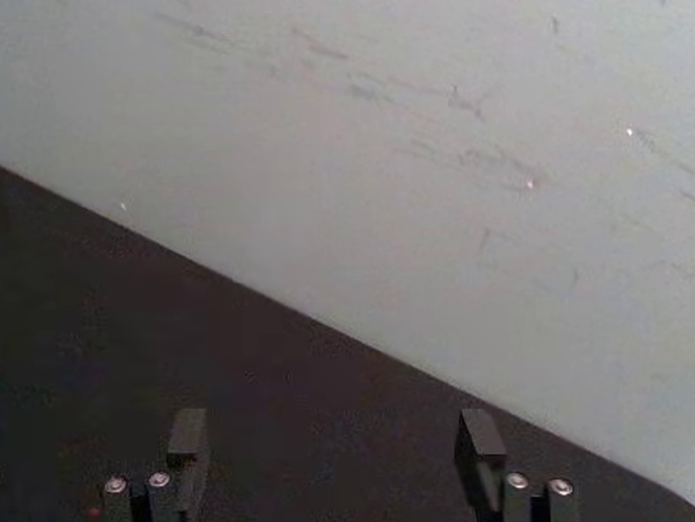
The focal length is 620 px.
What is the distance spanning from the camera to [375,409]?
385mm

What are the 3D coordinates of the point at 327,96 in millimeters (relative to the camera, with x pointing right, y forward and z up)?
(-13, 401, 108)

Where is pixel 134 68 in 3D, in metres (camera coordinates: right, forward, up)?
(-0.151, 0.424, 0.137)

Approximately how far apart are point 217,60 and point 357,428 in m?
0.254

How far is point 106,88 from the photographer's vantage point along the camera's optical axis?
1.424 feet

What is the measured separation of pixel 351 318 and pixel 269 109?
0.161m

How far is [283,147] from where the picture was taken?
0.420 meters

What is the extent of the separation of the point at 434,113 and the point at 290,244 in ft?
0.452

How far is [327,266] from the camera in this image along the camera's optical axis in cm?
44.6

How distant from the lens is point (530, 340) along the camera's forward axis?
42.7 cm

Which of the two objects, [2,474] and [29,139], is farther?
[29,139]

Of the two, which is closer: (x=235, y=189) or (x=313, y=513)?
(x=313, y=513)

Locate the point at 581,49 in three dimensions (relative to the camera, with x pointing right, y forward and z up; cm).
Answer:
(13.2, 35.5, 12.0)

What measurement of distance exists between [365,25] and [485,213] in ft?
0.460

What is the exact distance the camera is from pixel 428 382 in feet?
1.406

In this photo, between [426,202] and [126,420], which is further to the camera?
[426,202]

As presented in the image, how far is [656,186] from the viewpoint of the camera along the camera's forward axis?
37.2 centimetres

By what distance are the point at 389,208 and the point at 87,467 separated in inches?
9.49

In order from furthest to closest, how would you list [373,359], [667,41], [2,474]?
[373,359]
[667,41]
[2,474]

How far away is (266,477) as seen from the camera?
0.311 m

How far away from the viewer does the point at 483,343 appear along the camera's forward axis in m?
0.437

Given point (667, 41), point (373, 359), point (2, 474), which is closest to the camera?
point (2, 474)

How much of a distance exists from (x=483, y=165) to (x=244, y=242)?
179mm
